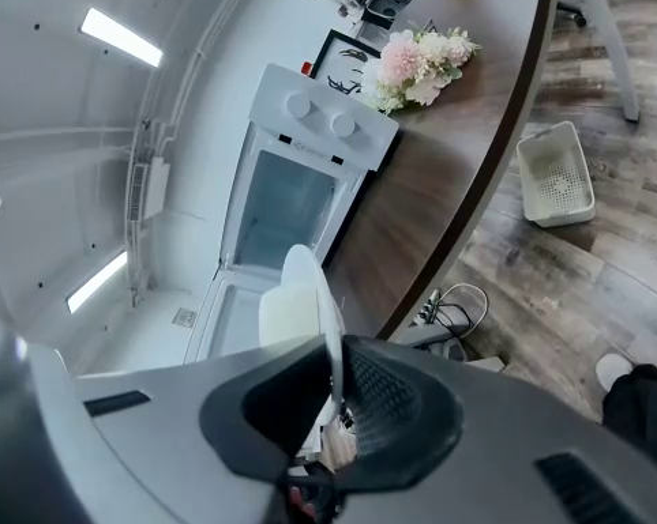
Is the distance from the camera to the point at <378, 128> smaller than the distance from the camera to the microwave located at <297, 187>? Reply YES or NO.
YES.
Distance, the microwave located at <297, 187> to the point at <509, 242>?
Looks like 90.9 cm.
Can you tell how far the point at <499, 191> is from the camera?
Approximately 77.8 cm.
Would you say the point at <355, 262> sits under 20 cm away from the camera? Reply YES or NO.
NO.
